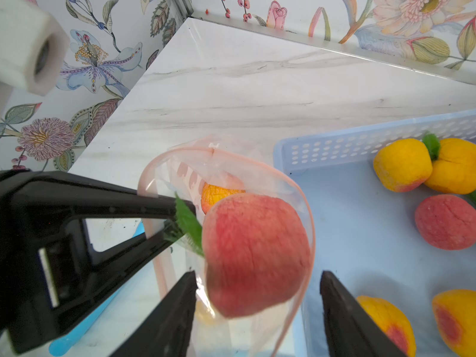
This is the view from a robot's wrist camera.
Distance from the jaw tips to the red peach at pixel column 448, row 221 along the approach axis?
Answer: Roughly 11.5 cm.
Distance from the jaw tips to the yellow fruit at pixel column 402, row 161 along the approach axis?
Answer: Roughly 16.2 cm.
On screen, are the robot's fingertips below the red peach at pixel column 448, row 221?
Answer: Yes.
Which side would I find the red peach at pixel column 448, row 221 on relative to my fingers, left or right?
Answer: Right, I think.
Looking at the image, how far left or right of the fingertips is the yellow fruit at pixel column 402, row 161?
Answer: About 17.8 cm right, I think.
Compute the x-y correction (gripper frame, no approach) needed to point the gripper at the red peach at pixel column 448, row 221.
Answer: Move the gripper 21.2 cm right and 5.8 cm down.
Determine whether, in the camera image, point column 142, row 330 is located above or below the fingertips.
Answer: Point column 142, row 330 appears below the fingertips in the camera image.
